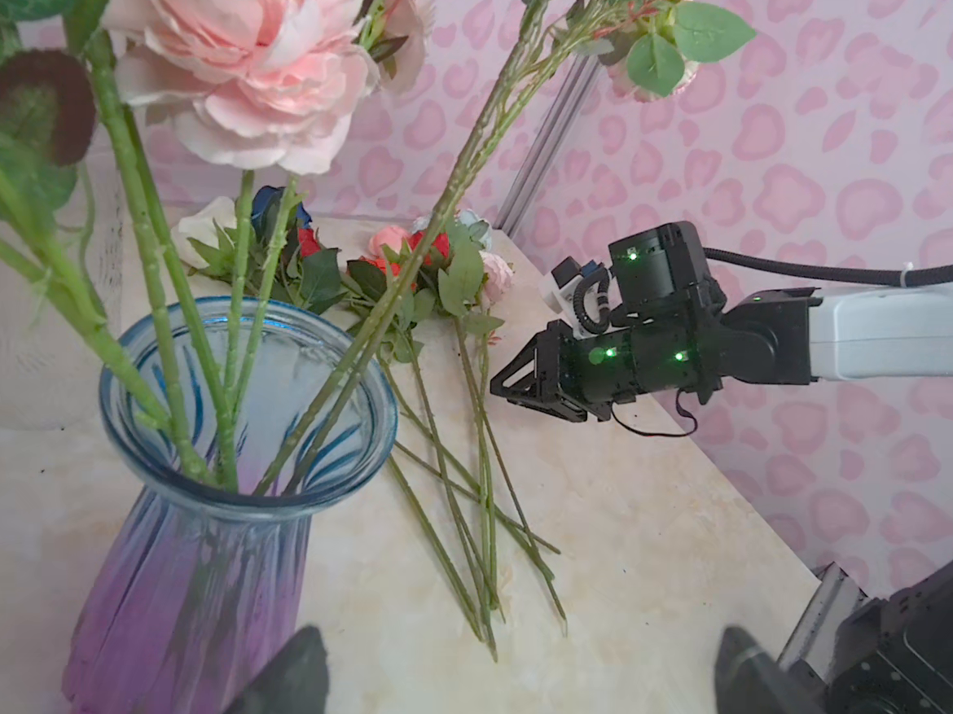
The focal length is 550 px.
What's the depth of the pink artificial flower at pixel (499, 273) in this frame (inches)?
27.9 inches
